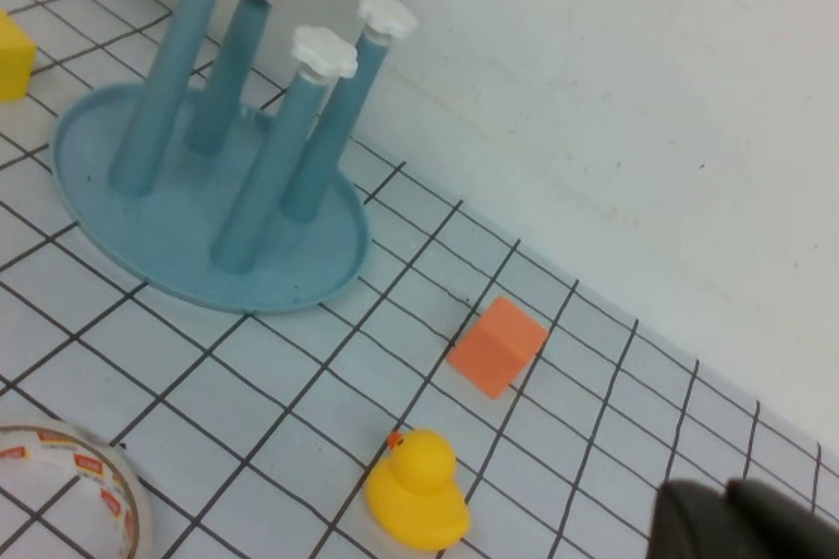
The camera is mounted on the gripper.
deeper of the yellow duck located at [414, 496] and the orange cube located at [504, 339]	the orange cube
the yellow duck located at [414, 496] width, estimated	4 cm
the orange cube located at [504, 339] width estimate	5 cm
the tape roll located at [48, 441] depth from viewpoint	35 cm
